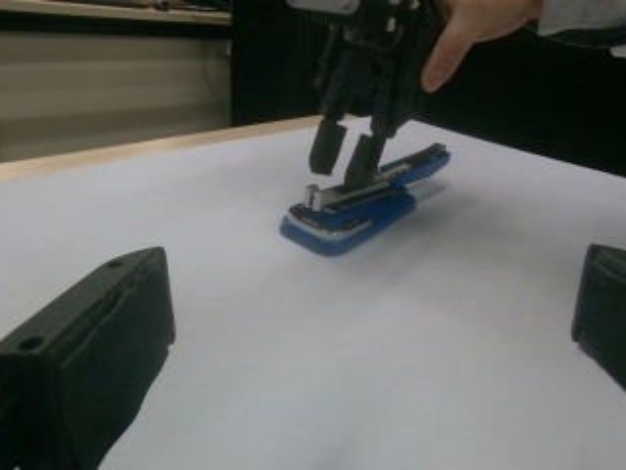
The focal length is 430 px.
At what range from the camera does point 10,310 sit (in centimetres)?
22.5

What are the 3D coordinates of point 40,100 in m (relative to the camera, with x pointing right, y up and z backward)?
(-0.866, 0.427, -1.375)

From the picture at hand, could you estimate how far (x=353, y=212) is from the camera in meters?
0.326

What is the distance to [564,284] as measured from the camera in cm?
29.8

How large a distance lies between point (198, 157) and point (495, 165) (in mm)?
369

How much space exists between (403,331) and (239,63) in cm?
160.5

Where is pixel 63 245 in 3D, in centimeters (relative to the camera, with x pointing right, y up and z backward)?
(-16.1, -0.7, -28.0)

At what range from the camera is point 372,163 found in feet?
0.992

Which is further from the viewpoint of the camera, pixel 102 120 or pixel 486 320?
pixel 102 120

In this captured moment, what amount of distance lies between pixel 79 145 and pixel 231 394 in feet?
5.171

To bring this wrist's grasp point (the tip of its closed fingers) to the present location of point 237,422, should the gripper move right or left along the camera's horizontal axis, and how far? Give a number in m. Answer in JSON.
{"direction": "left", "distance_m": 0.045}

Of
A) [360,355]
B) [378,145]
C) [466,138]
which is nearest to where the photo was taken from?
[360,355]

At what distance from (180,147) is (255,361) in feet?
1.135

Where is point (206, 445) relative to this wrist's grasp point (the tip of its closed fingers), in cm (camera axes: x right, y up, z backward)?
(-5.6, -7.5, -5.5)

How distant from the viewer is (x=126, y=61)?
1.492 m

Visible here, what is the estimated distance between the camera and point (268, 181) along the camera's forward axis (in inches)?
16.21

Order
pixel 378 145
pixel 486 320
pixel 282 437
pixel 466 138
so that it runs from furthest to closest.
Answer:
1. pixel 466 138
2. pixel 378 145
3. pixel 486 320
4. pixel 282 437

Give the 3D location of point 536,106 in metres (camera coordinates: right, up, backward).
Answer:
(0.407, 0.233, -0.752)

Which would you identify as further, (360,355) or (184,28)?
(184,28)

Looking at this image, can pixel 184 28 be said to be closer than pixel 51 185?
No

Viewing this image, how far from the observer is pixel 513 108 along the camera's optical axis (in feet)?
2.549

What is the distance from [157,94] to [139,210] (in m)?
1.449

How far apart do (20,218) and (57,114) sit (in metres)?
1.343

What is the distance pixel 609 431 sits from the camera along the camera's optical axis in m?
0.189

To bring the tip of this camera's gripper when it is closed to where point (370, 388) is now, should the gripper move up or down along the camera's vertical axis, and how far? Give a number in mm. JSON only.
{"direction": "down", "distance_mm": 65}

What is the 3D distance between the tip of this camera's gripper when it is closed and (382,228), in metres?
0.232

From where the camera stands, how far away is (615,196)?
0.482m
